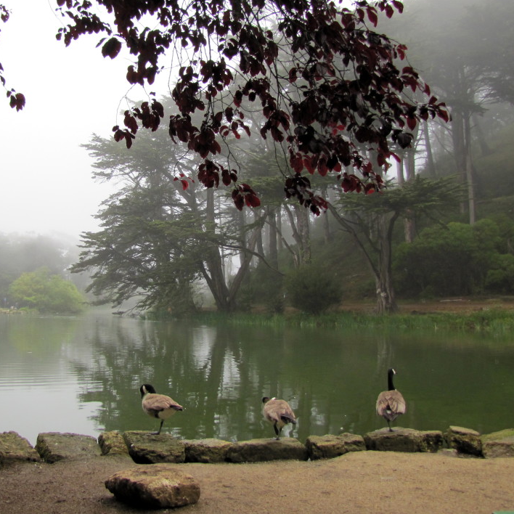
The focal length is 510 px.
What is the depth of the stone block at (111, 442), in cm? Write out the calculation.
Opposite edges: (97, 442), (125, 442)
Physical size ≈ 26.2 cm
Size in the image = 125 - 97 = 28 px
Depth = focal length × physical size / size in the image = 510 × 26.2 / 28 = 477.2 cm
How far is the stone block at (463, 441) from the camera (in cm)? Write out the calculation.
Opposite edges: (446, 441), (481, 441)
Physical size ≈ 31.9 cm
Size in the image = 481 - 446 = 35 px
Depth = focal length × physical size / size in the image = 510 × 31.9 / 35 = 464.8 cm
